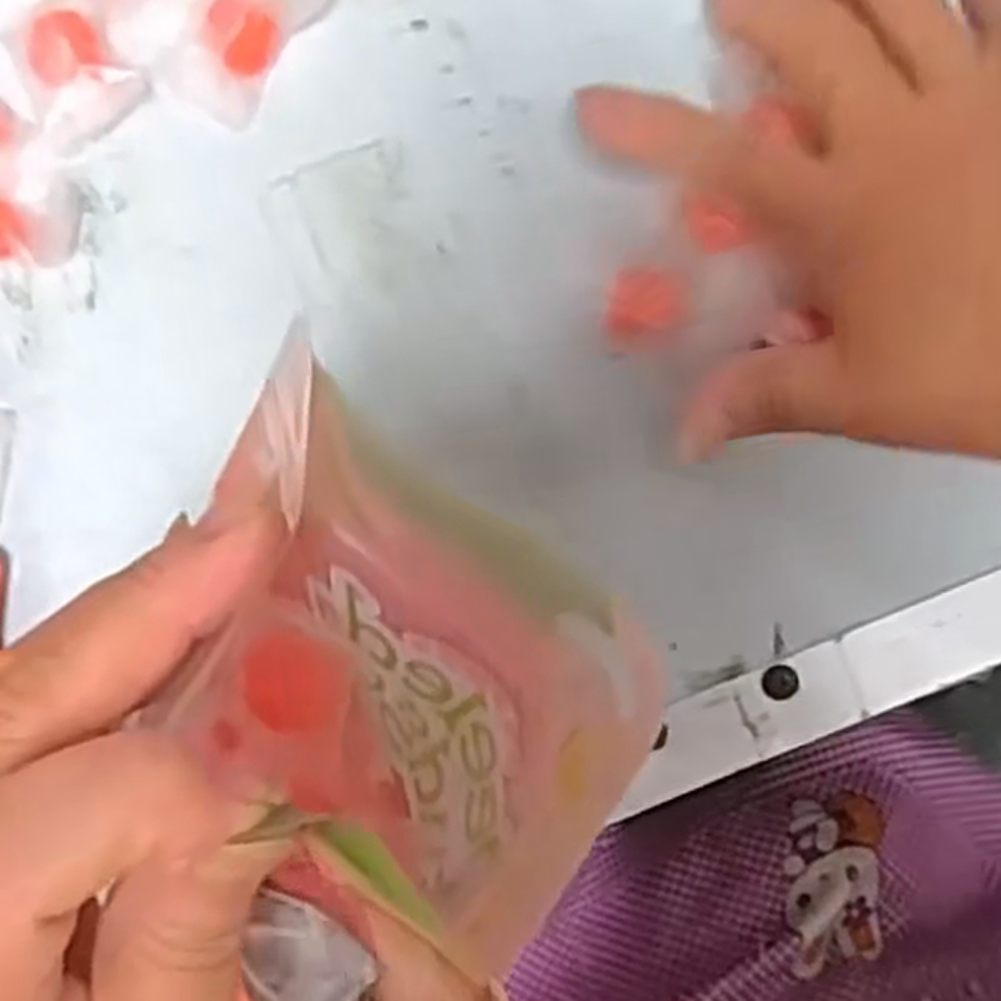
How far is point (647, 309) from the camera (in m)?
0.337
